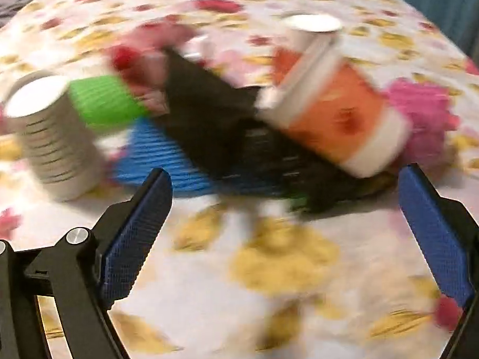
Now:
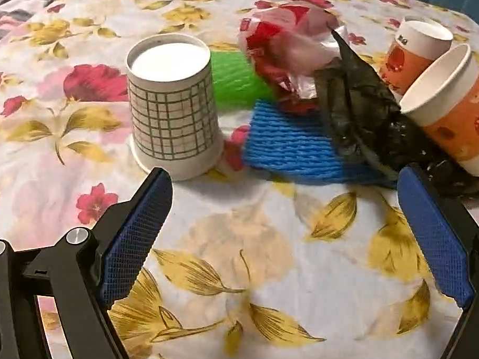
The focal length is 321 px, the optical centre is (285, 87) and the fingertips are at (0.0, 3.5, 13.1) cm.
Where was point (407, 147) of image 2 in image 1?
[271, 154]
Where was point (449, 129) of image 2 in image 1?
[309, 131]
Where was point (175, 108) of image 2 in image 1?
[39, 136]
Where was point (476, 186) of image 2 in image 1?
[373, 186]
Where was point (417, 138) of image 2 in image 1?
[281, 143]
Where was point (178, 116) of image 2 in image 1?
[44, 144]
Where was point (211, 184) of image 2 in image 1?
[94, 202]
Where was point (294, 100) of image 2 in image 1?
[160, 116]
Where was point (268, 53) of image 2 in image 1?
[133, 74]
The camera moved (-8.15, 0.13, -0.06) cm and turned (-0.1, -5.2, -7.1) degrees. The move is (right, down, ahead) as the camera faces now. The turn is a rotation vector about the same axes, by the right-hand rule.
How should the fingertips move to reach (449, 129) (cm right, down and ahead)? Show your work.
Same point in image 1: (309, 131)
Lens distortion: too large to triangulate
Depth ≈ 19.0 cm
Right of the camera ≈ 10.8 cm
Down from the camera ≈ 2.8 cm
From the fingertips = (right, down, depth) - fingertips = (10.8, 2.8, 19.0) - (0.0, 3.5, 13.1) = (10.8, -0.7, 5.9) cm
Would closing now pinch that exact spot? no
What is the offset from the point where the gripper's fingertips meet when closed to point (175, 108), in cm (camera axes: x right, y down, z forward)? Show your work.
Same point in image 1: (39, 136)
Lens distortion: too large to triangulate
Depth ≈ 17.1 cm
Right of the camera ≈ -6.1 cm
Down from the camera ≈ 1.2 cm
From the fingertips = (right, down, depth) - fingertips = (-6.1, 1.2, 17.1) - (0.0, 3.5, 13.1) = (-6.1, -2.3, 4.0) cm
Would closing now pinch that exact spot? no
